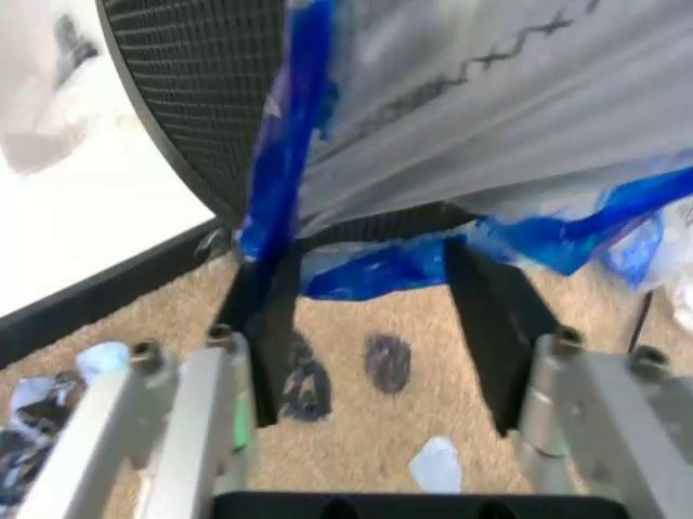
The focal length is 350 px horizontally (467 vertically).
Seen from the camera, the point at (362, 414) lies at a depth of 0.417 meters.
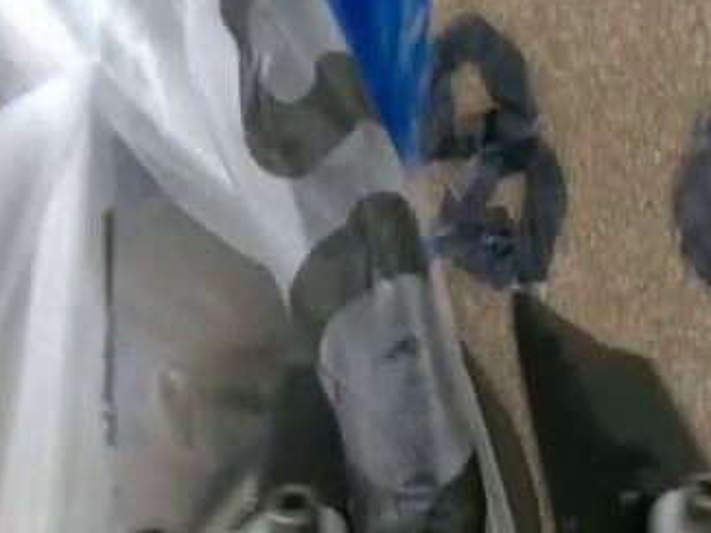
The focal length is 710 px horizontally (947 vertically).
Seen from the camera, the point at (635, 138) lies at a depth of 0.321 meters.
